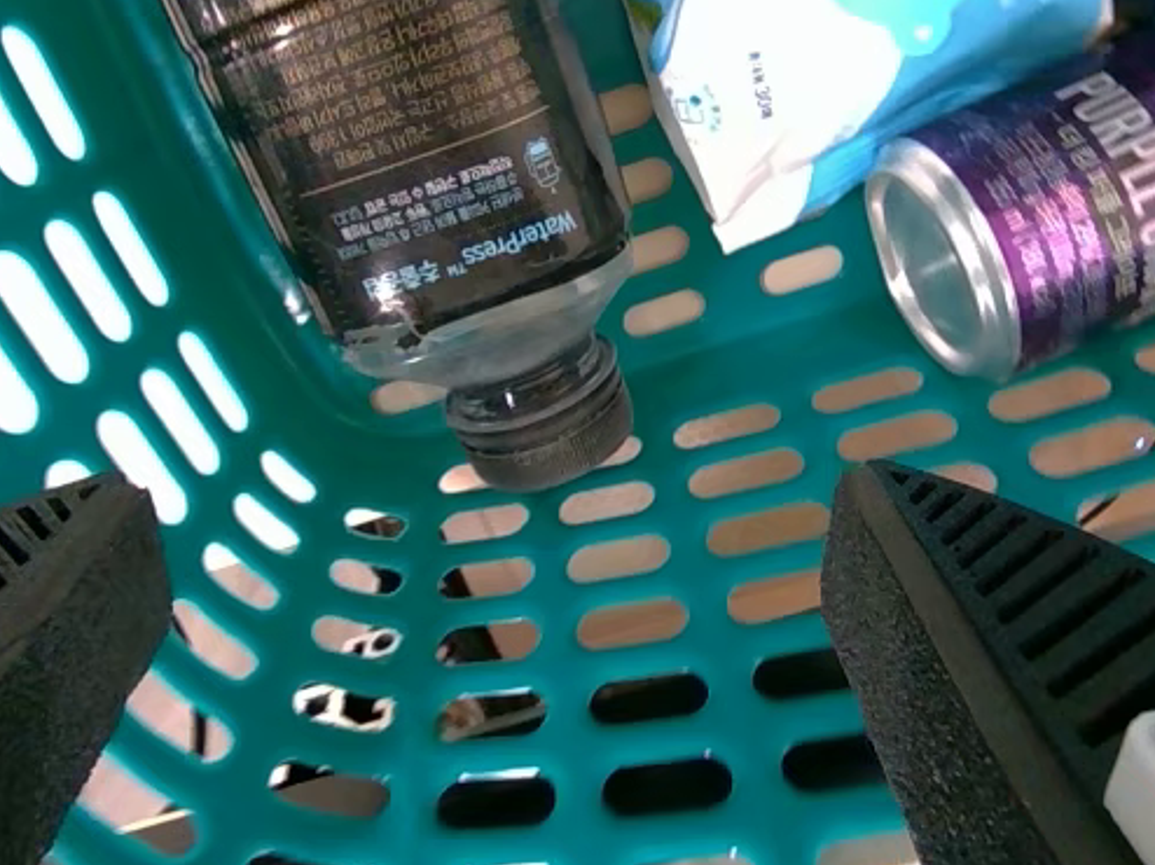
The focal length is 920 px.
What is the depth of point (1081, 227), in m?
0.170
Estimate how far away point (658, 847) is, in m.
0.146
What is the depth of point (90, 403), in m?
0.170
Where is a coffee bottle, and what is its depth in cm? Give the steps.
Position in the image: (393, 125)
Endpoints: (262, 206), (580, 70)
Span in pixels = √((580 - 262)² + (206 - 70)²) = 346 px
True span ≈ 6.0 cm
Depth = focal length · true span / span in pixels = 920 · 6.0 / 346 = 16.0 cm
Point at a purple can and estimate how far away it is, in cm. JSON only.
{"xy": [1100, 195], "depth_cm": 16.9}
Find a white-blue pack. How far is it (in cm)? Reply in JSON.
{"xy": [908, 10], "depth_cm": 16.8}
